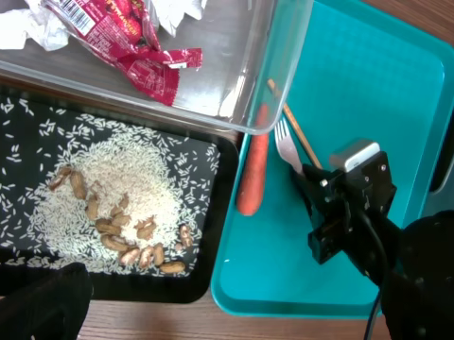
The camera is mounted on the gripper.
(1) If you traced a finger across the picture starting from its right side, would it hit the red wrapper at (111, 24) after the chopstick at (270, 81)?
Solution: yes
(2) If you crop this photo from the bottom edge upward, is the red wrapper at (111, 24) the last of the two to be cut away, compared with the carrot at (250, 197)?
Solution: yes
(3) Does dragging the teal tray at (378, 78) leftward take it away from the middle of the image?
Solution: no
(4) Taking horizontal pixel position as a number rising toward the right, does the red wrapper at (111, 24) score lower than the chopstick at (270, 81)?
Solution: yes
